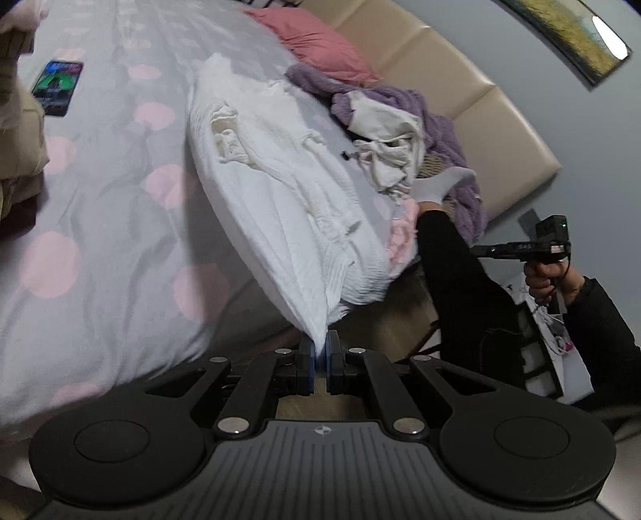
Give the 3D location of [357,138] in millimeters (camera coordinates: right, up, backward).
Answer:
(98, 377, -812)

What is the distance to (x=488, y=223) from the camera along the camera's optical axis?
118.4cm

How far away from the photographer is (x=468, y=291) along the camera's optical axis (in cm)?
52.9

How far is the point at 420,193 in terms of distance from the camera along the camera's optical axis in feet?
2.57

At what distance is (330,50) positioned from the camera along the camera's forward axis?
1020 mm

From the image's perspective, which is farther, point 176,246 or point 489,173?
point 489,173

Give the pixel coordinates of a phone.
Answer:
(57, 86)

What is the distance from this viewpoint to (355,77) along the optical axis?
1.14m

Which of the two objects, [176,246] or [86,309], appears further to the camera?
[176,246]

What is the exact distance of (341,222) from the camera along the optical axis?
47.7 centimetres

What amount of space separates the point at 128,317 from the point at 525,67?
156.3 centimetres

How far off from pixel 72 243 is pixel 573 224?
58.76 inches

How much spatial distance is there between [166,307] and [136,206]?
0.12 m

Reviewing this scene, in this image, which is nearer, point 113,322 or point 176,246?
point 113,322

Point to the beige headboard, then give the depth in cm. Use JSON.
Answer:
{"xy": [460, 88], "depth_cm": 103.9}

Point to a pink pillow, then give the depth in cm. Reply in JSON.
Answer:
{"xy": [316, 40], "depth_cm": 101.6}

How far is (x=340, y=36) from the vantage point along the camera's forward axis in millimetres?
1107

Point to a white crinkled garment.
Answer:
[289,192]

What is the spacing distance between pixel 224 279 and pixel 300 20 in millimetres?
1433

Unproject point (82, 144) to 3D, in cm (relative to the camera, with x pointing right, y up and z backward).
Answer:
(-29.4, 15.0, -24.9)

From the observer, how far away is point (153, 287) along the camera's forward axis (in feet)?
0.82
